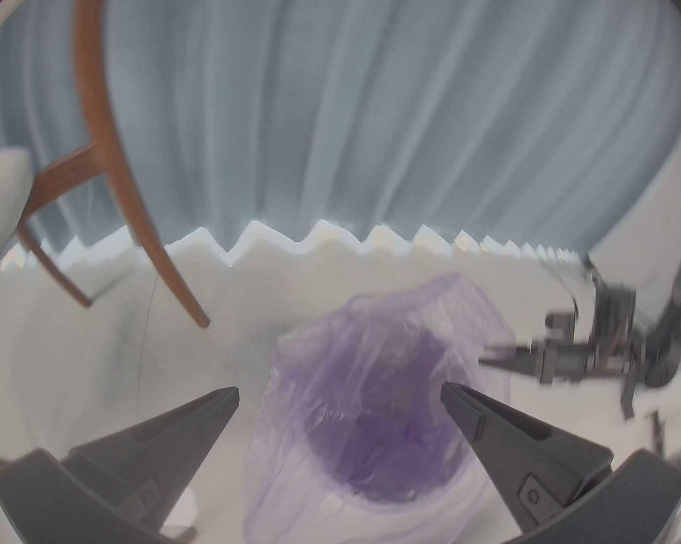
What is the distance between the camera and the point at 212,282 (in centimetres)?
48.3

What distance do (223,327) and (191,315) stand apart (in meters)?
0.078

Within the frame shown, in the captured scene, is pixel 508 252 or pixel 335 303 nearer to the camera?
pixel 335 303

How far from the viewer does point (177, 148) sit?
343mm

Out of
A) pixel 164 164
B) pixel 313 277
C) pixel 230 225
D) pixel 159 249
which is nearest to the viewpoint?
pixel 159 249

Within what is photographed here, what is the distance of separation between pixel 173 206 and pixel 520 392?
1.054m

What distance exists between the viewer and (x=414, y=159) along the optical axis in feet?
1.723

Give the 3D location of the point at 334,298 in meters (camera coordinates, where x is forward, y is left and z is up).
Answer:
(0.552, 0.015, -0.068)

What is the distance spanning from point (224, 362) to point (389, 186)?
1.774ft

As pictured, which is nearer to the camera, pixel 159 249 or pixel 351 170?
pixel 159 249

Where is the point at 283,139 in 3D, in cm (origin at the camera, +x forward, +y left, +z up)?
(40.5, 11.6, 27.5)

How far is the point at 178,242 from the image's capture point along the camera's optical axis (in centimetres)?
51.5

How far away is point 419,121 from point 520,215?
764mm

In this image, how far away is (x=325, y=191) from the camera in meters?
0.555

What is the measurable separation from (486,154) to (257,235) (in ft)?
2.357

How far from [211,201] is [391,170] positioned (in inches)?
15.66

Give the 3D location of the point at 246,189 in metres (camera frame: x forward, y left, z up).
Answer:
(0.476, 0.220, 0.197)

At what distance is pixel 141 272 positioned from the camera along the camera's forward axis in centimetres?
43.7

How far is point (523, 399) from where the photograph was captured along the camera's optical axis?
0.466m

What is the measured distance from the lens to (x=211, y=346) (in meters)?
0.398

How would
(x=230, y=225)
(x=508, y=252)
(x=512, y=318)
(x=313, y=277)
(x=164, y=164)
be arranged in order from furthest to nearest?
(x=508, y=252)
(x=512, y=318)
(x=313, y=277)
(x=230, y=225)
(x=164, y=164)

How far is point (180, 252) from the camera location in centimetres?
50.5

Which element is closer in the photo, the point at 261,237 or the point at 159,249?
the point at 159,249
